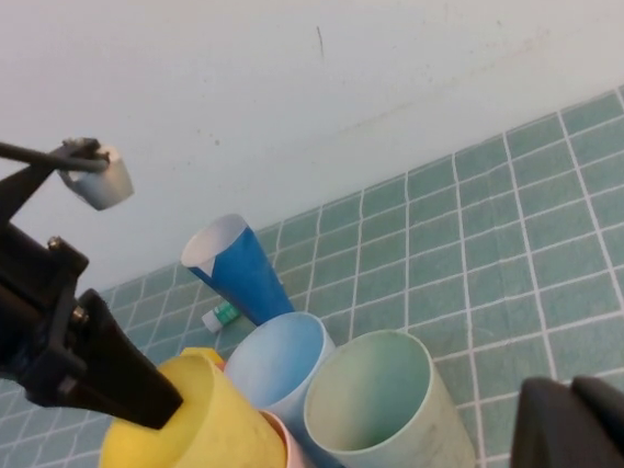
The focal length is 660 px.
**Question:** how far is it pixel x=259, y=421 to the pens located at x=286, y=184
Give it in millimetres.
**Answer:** The camera can't see the pens from here.

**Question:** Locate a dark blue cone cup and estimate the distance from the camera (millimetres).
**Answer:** x=242, y=272, 491 millimeters

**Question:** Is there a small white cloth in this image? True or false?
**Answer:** False.

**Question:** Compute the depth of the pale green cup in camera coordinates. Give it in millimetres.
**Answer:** 423 millimeters.

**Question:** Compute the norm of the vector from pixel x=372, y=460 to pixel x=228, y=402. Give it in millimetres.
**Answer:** 82 millimeters.

